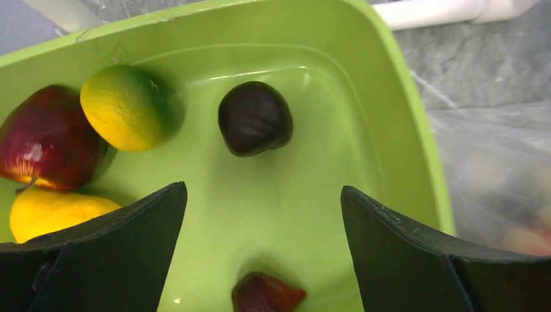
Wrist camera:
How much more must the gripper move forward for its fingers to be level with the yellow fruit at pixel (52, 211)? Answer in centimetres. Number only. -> 2.7
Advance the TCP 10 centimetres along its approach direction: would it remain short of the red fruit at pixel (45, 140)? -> nope
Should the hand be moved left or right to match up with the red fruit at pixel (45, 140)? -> left
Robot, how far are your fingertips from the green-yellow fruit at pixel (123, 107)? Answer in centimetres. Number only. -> 13.8
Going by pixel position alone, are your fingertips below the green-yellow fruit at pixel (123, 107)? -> yep
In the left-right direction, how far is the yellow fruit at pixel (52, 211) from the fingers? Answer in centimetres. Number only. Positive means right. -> -17.8
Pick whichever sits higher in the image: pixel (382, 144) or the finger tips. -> pixel (382, 144)
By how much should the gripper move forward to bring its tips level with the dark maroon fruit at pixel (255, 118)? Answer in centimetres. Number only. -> 8.2
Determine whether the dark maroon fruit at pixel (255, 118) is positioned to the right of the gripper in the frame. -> nope
